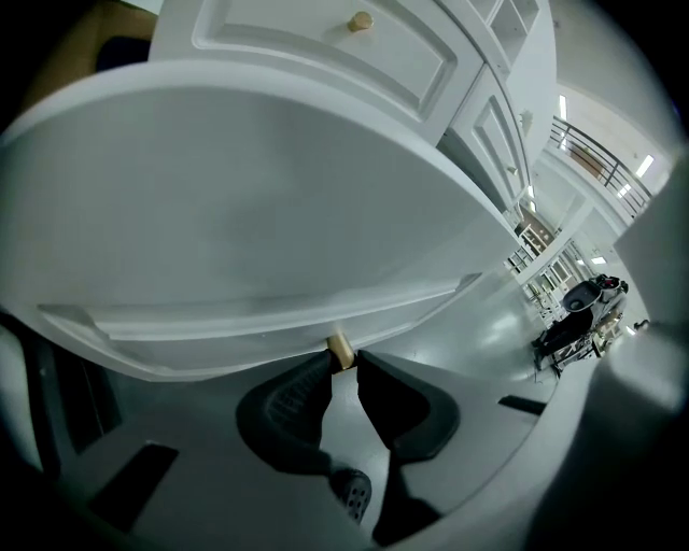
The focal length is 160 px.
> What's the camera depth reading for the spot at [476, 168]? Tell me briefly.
Roughly 30.0 cm from the viewpoint.
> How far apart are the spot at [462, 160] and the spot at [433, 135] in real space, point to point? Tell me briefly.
22.4 cm
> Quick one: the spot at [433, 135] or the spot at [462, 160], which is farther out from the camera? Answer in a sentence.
I think the spot at [462, 160].
